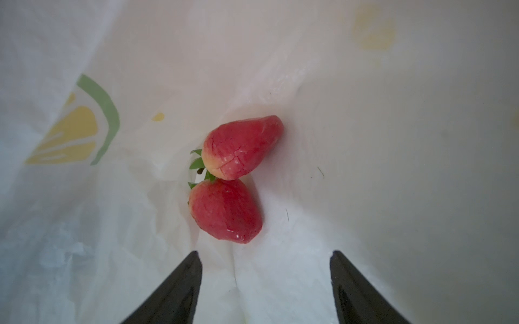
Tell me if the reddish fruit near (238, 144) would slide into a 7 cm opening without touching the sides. yes
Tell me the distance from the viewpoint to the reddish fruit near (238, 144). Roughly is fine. ~14 cm
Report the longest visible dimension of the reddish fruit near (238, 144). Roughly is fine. ~7 cm
